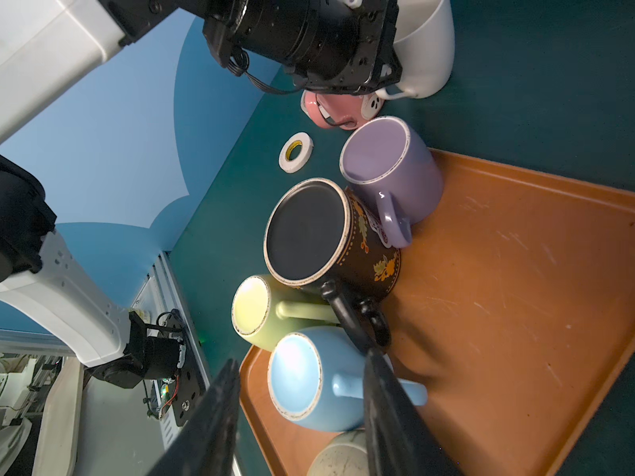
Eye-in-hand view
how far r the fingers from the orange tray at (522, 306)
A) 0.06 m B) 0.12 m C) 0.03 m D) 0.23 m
D
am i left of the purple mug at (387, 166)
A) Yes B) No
A
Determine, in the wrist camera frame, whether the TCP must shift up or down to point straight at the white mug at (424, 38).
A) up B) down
A
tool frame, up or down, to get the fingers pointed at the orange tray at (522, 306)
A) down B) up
A
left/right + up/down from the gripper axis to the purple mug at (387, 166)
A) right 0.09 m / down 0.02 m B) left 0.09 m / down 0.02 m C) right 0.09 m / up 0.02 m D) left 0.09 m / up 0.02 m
C
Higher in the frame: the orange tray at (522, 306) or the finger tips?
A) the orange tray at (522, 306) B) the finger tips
A
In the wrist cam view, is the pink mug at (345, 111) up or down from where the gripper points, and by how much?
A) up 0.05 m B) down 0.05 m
A
